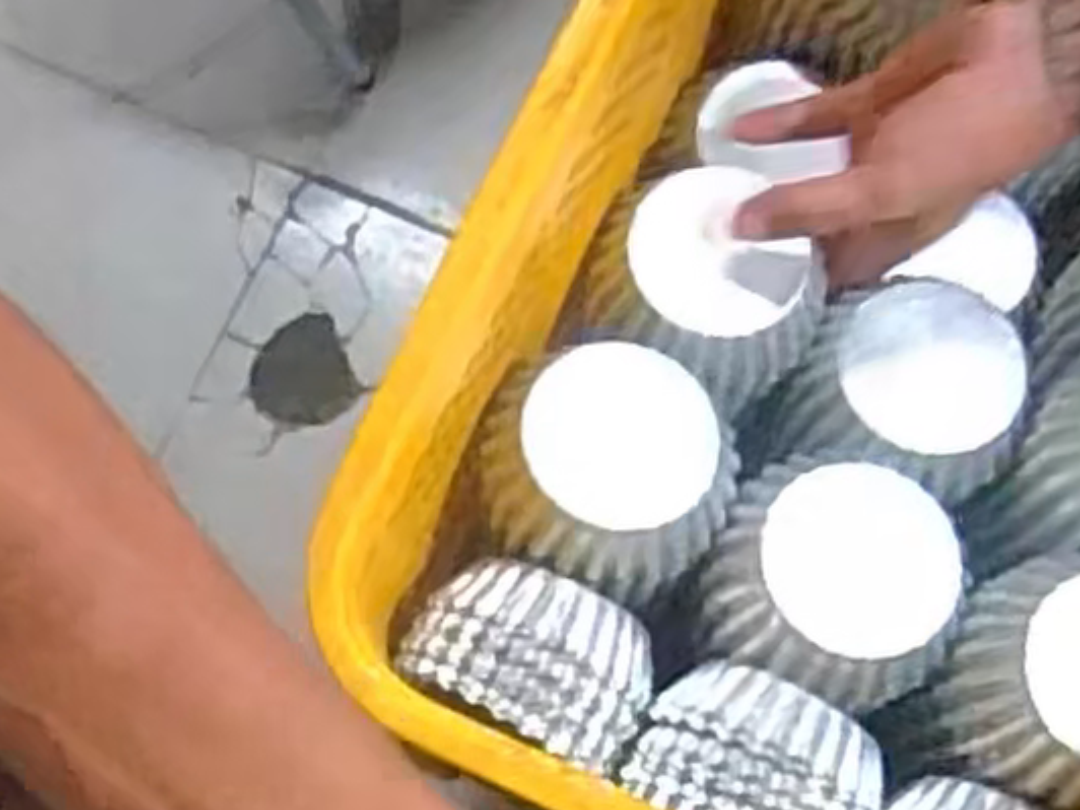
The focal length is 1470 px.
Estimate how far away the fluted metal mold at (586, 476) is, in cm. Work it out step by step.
Opposite edges: (481, 422), (724, 520)
Physical size ~ 10.5 cm
Apparent size = sqrt((724 - 481)**2 + (520 - 422)**2) = 262 px
Depth = focal length * physical size / apparent size = 1470 * 10.5 / 262 = 58.9 cm
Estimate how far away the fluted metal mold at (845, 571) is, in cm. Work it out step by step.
Opposite edges: (720, 537), (952, 630)
Physical size ~ 10.0 cm
Apparent size = sqrt((952 - 720)**2 + (630 - 537)**2) = 250 px
Depth = focal length * physical size / apparent size = 1470 * 10.0 / 250 = 58.8 cm
